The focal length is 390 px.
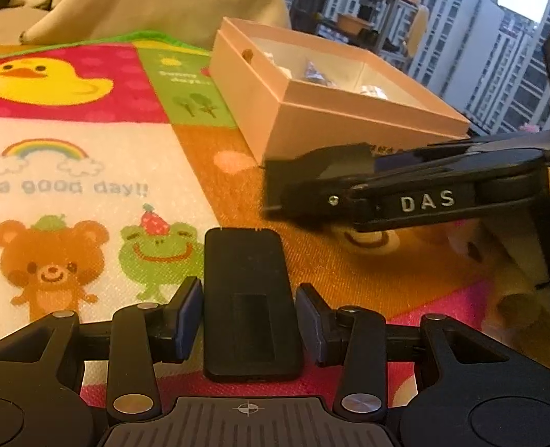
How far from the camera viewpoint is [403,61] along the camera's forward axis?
2137 millimetres

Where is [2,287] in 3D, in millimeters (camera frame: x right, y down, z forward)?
(-113, 29, 132)

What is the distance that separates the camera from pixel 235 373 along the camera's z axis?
0.424 feet

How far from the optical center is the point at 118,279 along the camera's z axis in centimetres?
16.0

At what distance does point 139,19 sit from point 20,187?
1.098 ft

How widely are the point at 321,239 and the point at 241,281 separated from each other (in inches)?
3.20

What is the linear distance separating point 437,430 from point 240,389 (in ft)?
0.296

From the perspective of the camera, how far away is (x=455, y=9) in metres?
2.064

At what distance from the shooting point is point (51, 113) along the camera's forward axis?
244 millimetres

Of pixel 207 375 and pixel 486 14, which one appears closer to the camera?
pixel 207 375

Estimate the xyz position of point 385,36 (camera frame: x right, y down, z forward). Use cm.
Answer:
(64.1, -103.5, 193.8)

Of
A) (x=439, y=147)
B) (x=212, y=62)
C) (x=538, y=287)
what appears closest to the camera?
(x=538, y=287)

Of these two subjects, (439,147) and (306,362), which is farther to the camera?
(439,147)

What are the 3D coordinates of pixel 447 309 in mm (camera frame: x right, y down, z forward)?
(104, 53, 212)

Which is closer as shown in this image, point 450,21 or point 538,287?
point 538,287

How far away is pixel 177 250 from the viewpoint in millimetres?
186

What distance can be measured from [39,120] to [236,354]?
0.717ft

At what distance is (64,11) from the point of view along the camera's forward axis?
1.169ft

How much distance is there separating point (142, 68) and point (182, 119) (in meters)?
0.117

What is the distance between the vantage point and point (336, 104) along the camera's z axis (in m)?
0.257

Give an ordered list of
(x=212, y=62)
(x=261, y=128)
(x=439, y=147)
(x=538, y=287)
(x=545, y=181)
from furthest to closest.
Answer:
(x=212, y=62) > (x=261, y=128) > (x=439, y=147) > (x=538, y=287) > (x=545, y=181)

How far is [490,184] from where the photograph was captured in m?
0.137

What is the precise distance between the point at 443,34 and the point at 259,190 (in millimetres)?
2554
